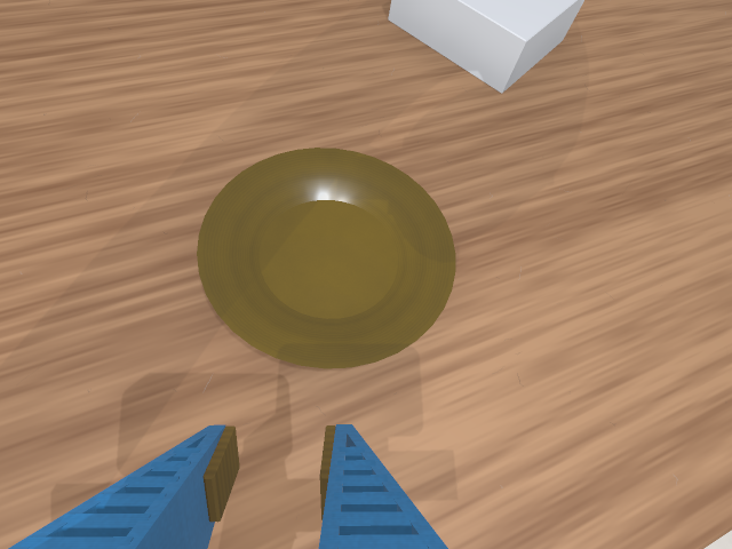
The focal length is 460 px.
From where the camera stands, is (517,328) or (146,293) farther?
(517,328)

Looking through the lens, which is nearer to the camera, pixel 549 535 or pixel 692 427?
pixel 549 535

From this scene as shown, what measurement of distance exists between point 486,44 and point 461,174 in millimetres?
117

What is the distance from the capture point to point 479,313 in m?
0.283

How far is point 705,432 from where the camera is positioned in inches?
10.44

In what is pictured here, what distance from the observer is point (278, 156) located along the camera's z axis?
11.82 inches

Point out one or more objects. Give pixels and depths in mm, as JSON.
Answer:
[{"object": "box", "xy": [488, 32], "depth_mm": 359}, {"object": "plate", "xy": [326, 257], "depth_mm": 283}]

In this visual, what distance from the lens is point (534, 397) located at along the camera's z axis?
26.2 cm

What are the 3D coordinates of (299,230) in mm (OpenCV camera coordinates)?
(-42, -28, 290)

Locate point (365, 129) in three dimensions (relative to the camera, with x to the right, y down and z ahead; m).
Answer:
(0.000, -0.109, 0.346)

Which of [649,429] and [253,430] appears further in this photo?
[649,429]

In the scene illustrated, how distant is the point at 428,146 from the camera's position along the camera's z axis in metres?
0.346

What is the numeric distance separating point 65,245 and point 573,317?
0.311 metres

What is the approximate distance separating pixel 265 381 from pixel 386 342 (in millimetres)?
68

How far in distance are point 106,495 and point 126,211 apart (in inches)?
10.00

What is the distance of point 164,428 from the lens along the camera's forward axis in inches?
9.02

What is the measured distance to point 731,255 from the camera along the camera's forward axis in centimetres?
33.3

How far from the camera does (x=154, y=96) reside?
1.096 ft
